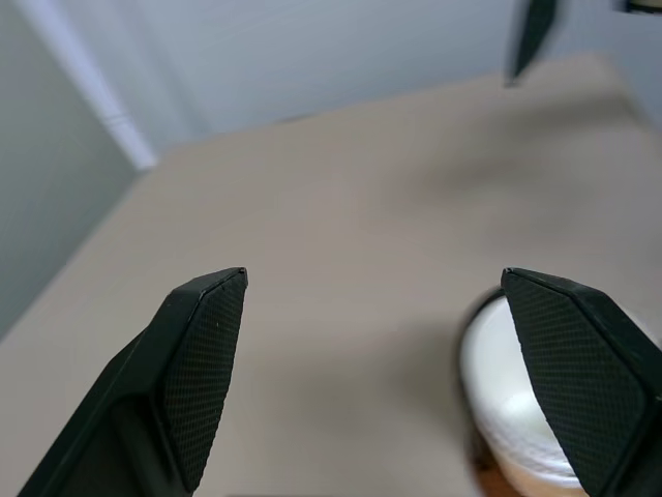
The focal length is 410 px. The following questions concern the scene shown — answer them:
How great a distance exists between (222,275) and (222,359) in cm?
1.8

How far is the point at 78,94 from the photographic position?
2.880ft

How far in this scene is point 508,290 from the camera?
104 millimetres

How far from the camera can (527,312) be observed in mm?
93

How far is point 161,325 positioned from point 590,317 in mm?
73

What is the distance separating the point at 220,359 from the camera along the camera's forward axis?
82 mm

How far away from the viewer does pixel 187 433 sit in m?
0.066

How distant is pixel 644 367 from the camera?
0.197 ft

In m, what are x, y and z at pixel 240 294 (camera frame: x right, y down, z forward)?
(-0.022, 0.010, 0.097)

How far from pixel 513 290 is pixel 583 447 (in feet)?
0.127

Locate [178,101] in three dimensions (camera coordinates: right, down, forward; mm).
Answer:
(-342, -334, 908)

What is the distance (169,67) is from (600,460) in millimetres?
982

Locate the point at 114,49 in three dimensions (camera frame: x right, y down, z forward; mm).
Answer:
(-457, -425, 848)

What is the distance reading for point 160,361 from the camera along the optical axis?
60mm

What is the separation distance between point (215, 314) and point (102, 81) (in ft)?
3.370

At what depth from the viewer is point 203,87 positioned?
87.7 centimetres

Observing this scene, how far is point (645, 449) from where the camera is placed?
0.194 feet
